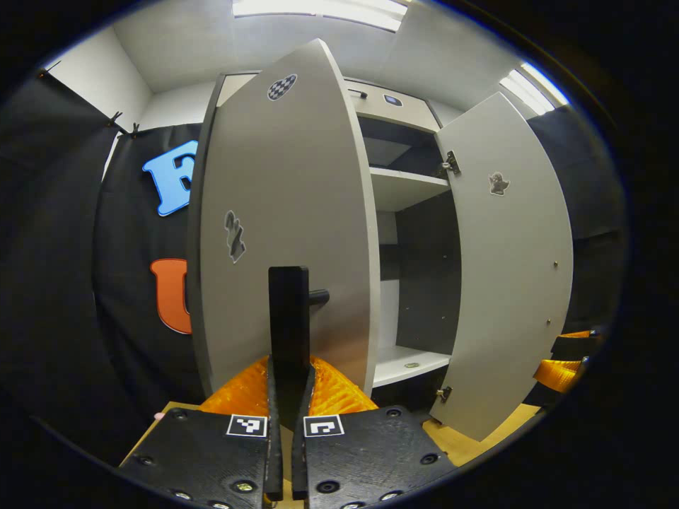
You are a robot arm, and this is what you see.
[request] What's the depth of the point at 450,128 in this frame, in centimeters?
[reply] The camera is 36.2 cm from the point at 450,128.
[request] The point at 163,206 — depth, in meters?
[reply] The camera is 0.572 m from the point at 163,206.
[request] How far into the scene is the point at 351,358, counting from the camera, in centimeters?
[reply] Maybe 14.3 cm.
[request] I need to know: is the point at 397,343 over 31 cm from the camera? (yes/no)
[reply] yes
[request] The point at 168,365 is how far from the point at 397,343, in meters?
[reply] I'd say 0.737 m.
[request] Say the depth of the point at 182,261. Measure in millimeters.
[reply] The point at 182,261 sits about 576 mm away.
